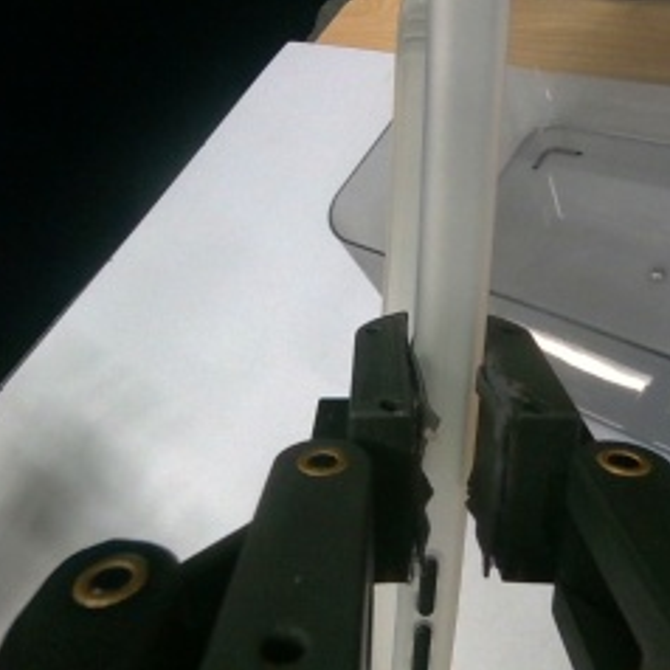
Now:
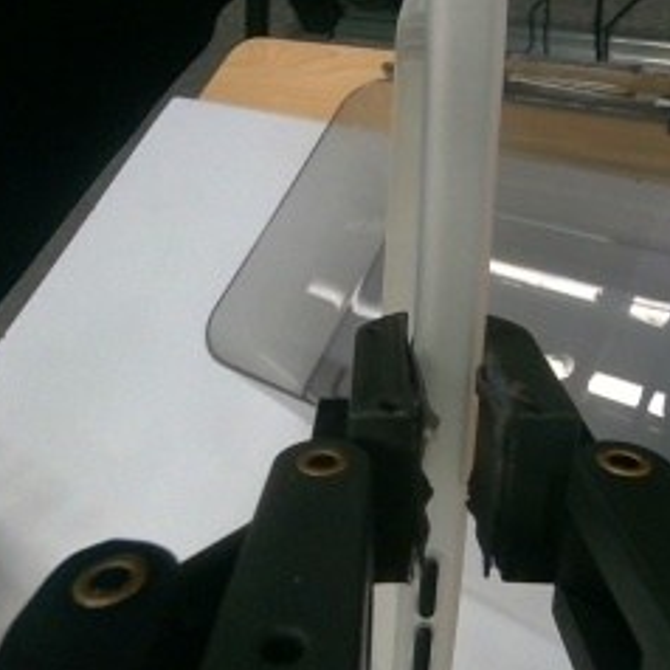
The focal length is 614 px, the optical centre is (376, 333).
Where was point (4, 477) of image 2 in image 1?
[101, 385]
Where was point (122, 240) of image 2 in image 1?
[231, 170]
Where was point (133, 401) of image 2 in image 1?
[233, 317]
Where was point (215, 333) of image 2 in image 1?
[335, 212]
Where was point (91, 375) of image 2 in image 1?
[193, 293]
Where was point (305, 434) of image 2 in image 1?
hidden
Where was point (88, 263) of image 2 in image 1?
[197, 191]
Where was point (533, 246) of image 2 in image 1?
out of view
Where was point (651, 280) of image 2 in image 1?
out of view
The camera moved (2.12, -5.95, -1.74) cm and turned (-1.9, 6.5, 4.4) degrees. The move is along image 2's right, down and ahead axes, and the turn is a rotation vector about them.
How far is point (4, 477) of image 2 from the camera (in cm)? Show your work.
Match in image 1: (101, 385)
Lens distortion: small
With the camera's turn undone = (101, 385) rotated by (1.9, -6.5, -4.4) degrees = (18, 392)
Disparity in y = 392 - 477 = -85 px
Pixels from centre = 392 - 333 = 59 px
Depth = (focal length * move down - pixels from centre * move ahead) / disparity = (614 * (-5.95) - 59 * (-1.74)) / (-85) = (-3653.3 - (-102.66)) / (-85) = -3550.64 / (-85) = 41.8 cm
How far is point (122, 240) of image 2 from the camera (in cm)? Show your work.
Match in image 1: (231, 170)
Lens distortion: small
With the camera's turn undone = (231, 170) rotated by (1.9, -6.5, -4.4) degrees = (140, 157)
Disparity in y = 157 - 240 = -83 px
Pixels from centre = 157 - 333 = -176 px
Depth = (focal length * move down - pixels from centre * move ahead) / disparity = (614 * (-5.95) - (-176) * (-1.74)) / (-83) = (-3653.3 - 306.24) / (-83) = -3959.54 / (-83) = 47.7 cm
